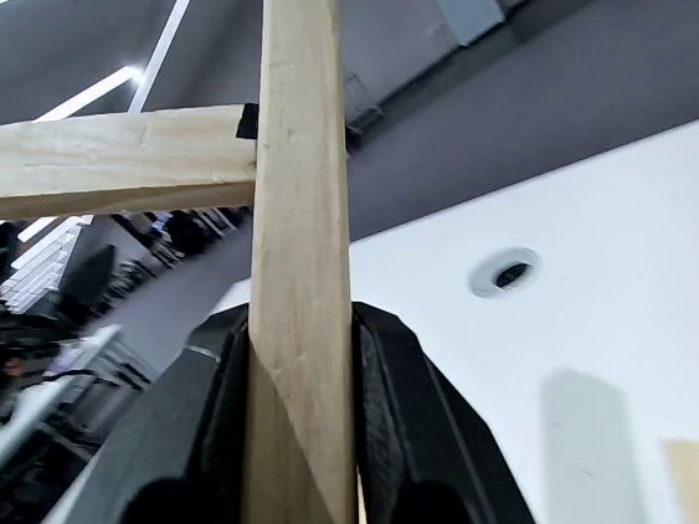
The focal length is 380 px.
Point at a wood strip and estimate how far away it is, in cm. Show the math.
Position in the image: (163, 159)
Opposite edges: (78, 118), (84, 211)
Size in pixels = √((84 - 78)² + (211 - 118)²) = 93 px
Physical size ≈ 2.8 cm
Distance = focal length × physical size / size in pixels = 380 × 2.8 / 93 = 11.4 cm
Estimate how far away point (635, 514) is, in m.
0.153
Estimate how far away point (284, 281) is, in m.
0.079
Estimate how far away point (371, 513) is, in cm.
6.2
